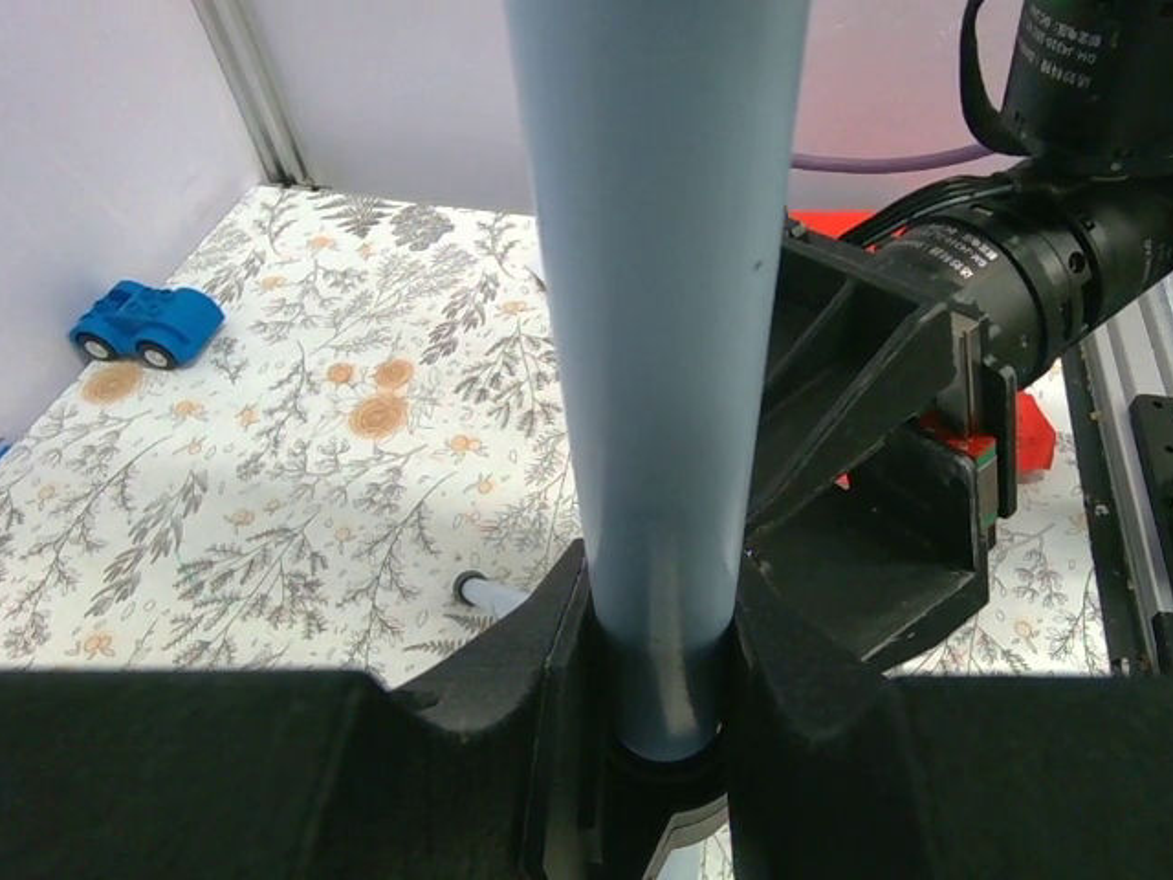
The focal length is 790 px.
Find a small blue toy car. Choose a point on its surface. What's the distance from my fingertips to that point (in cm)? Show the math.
Where the fingertips would meet: at (663, 547), depth ≈ 14.9 cm
Small blue toy car: at (154, 325), depth ≈ 55.4 cm
Ahead = object depth − fingertip depth = 55.4 − 14.9 = 40.5 cm
Right of the fingertips ≈ -36.7 cm
Down from the fingertips ≈ -10.6 cm
Distance = √(ahead² + right² + down²) = √(40.5² + (-36.7)² + (-10.6)²) = 55.7 cm
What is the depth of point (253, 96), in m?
0.703
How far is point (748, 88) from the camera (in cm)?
5.4
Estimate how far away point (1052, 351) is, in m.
0.214
